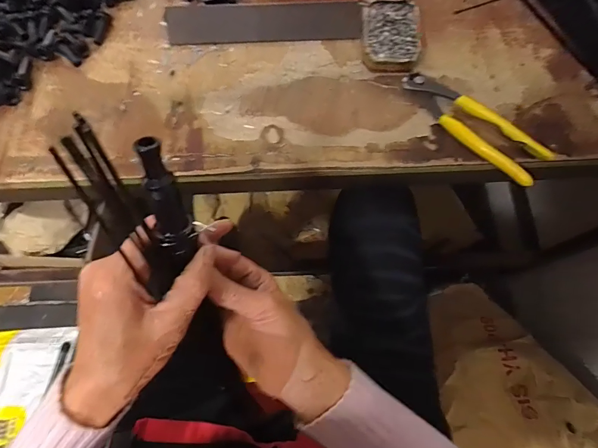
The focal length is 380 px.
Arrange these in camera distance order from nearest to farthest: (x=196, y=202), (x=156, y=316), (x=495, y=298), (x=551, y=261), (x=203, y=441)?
(x=156, y=316), (x=203, y=441), (x=551, y=261), (x=495, y=298), (x=196, y=202)

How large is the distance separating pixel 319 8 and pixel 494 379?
68.8 centimetres

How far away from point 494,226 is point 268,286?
0.87m

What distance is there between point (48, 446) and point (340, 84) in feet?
1.30

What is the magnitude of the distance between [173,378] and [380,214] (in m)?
0.29

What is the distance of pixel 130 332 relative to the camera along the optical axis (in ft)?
0.75

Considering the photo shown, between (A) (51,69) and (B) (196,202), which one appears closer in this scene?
(A) (51,69)

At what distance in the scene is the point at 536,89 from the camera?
409 mm

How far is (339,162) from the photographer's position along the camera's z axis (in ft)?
1.27

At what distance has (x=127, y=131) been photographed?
0.40 m

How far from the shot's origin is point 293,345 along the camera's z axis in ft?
0.93

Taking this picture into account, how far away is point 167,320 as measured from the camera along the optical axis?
237mm

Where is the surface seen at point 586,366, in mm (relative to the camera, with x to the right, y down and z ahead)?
(574, 285, 753)

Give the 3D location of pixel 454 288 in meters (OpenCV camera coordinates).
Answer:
(0.389, 0.161, 0.941)

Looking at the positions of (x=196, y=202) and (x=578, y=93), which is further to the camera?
(x=196, y=202)

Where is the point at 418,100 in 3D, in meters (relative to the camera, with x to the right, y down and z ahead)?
(0.131, -0.134, 0.412)

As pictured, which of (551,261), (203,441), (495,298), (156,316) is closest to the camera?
(156,316)

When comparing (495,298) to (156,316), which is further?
(495,298)

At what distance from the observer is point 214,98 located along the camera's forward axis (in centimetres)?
41.4

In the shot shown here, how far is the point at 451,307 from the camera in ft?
2.91

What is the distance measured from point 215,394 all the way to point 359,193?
0.29 metres

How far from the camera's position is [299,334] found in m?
0.28

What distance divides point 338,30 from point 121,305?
0.37m
